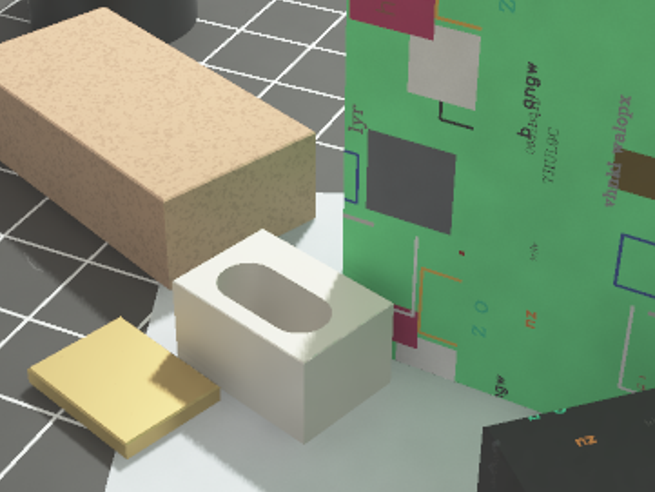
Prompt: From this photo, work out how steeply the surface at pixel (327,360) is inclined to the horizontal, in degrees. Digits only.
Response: 89

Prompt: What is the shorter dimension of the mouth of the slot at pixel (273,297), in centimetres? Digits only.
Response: 2.4

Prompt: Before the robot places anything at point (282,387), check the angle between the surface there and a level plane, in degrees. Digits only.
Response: 90

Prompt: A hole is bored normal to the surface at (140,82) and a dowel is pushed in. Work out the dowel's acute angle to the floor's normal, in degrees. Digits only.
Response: 0

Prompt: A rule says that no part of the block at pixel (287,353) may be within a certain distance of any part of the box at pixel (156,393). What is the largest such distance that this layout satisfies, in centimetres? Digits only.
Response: 0.4

